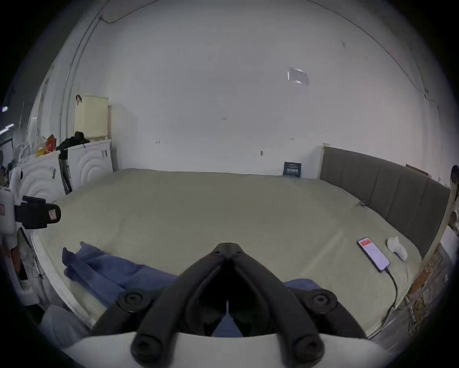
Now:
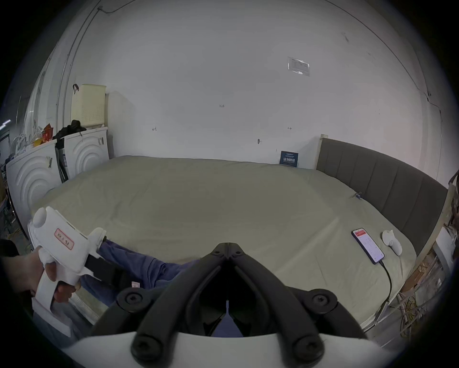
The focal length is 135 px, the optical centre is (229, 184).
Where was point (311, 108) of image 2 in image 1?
[312, 117]
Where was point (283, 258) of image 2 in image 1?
[289, 271]
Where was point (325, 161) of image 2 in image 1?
[329, 170]
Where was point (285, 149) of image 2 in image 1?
[288, 159]
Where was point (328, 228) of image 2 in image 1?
[333, 238]
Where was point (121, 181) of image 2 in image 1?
[126, 193]
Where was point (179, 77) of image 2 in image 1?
[181, 90]
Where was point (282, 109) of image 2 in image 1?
[283, 120]
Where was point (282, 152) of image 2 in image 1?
[286, 163]
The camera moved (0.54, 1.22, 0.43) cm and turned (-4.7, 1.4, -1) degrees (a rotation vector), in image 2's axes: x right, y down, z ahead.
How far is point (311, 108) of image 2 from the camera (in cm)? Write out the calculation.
In image 1: (312, 117)
Lens distortion: too large to triangulate
Depth ≈ 96.6 cm
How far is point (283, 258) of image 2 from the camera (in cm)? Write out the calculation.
In image 1: (289, 271)
Lens distortion: too large to triangulate
Depth ≈ 27.8 cm
